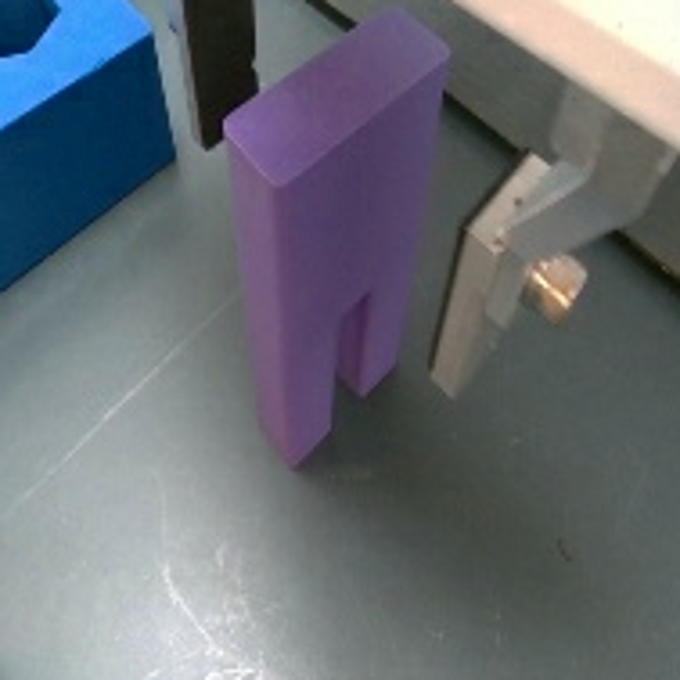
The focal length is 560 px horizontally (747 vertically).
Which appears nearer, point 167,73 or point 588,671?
point 588,671

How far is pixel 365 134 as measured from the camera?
12.2cm

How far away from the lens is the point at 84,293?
0.720ft

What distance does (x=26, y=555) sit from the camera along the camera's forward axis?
174 millimetres

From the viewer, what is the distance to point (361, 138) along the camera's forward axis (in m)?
0.12

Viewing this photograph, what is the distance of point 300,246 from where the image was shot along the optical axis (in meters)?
0.12

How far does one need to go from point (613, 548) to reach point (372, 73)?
0.453ft

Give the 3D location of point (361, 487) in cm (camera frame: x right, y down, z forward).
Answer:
(0.7, 3.7, 19.0)

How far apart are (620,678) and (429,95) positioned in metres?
0.14

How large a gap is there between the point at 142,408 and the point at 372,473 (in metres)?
0.08

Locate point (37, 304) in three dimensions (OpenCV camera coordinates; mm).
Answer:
(-121, -11, 217)

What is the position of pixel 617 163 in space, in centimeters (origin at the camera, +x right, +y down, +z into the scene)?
(4.2, -2.0, 8.8)

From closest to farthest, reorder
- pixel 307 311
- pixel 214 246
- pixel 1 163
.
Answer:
pixel 307 311, pixel 1 163, pixel 214 246

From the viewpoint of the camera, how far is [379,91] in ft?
0.41

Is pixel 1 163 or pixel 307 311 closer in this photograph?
pixel 307 311

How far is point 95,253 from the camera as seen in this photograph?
9.00 inches

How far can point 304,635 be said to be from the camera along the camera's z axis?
0.555 feet

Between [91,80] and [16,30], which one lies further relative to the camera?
[16,30]

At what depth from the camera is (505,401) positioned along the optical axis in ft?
0.68

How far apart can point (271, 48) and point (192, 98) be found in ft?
0.52

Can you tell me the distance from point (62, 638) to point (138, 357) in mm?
77

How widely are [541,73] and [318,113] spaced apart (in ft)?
0.54

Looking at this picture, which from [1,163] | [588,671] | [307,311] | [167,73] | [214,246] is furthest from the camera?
[167,73]
